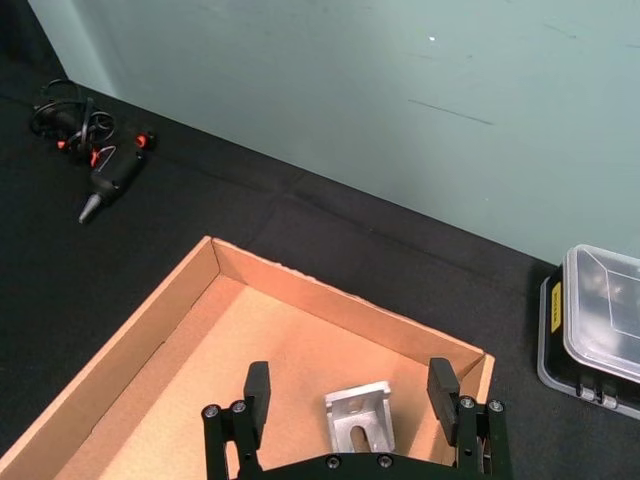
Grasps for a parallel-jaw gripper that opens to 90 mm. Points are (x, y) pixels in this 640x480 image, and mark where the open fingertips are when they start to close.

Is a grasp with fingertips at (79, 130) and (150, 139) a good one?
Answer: Yes

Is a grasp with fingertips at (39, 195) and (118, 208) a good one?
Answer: No

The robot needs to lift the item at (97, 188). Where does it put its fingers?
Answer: [[84, 187], [139, 182]]

